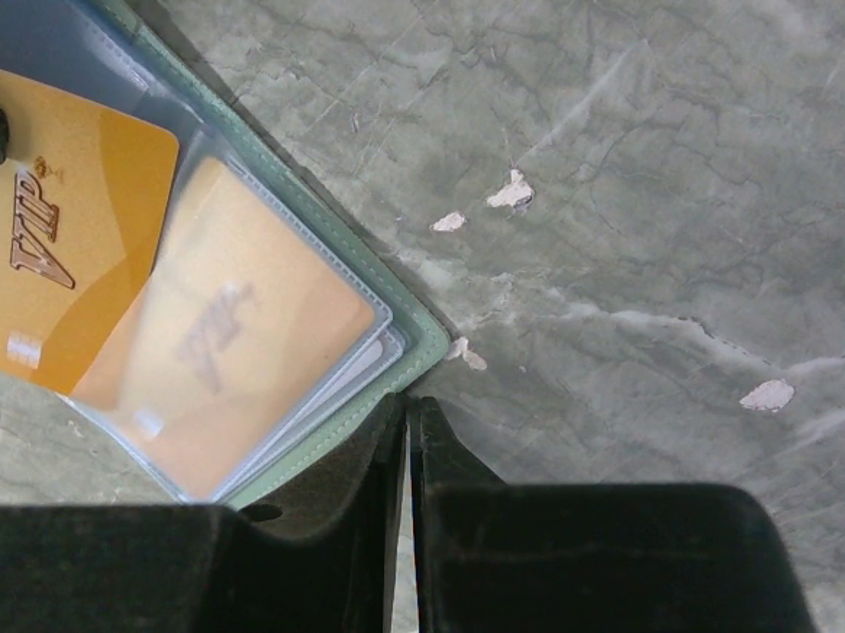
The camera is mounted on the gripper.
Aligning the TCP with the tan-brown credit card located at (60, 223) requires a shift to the left.
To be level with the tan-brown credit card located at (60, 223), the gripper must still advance 21 mm.
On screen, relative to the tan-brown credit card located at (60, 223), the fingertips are lower.
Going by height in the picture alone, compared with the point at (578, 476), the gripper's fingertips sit higher.
